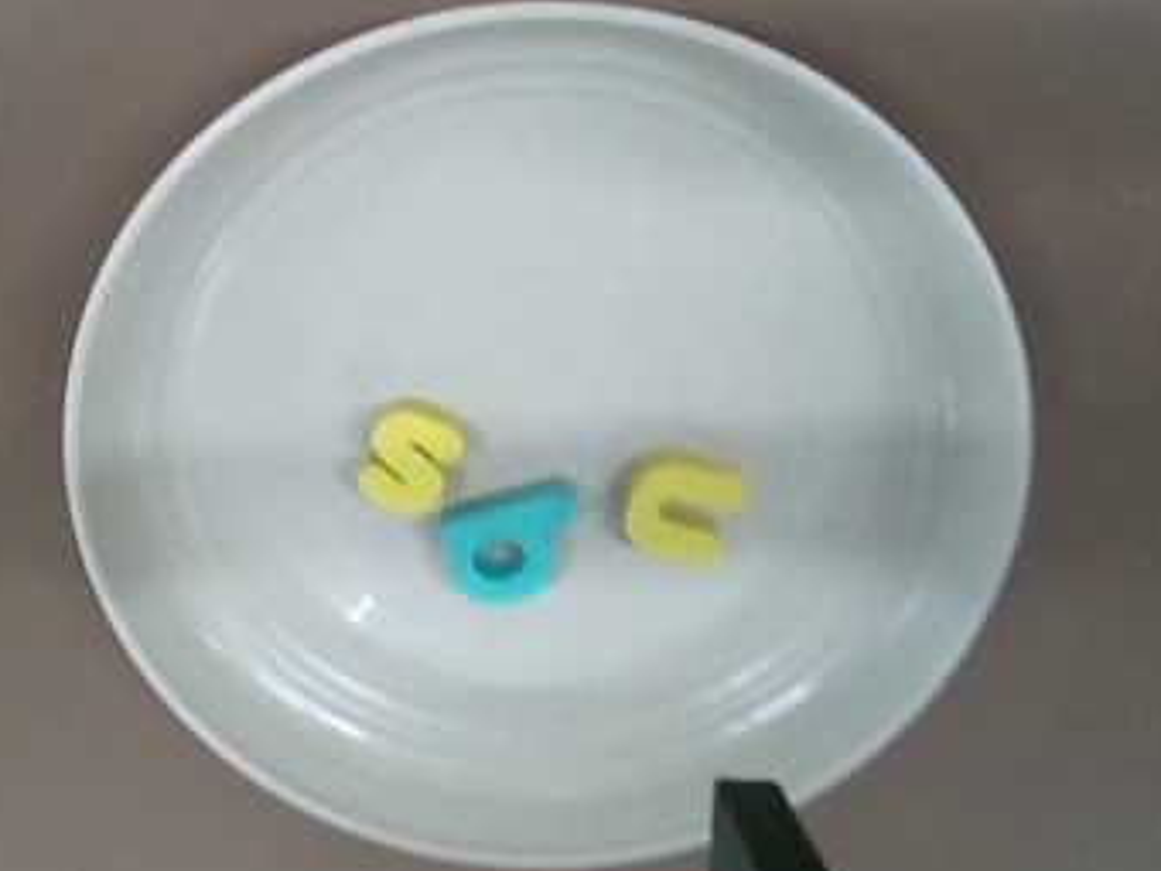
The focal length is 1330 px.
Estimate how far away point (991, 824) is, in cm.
32.0
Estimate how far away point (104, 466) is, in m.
0.28
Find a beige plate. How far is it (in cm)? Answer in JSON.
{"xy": [131, 360], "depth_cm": 27.8}
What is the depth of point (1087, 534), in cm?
29.2
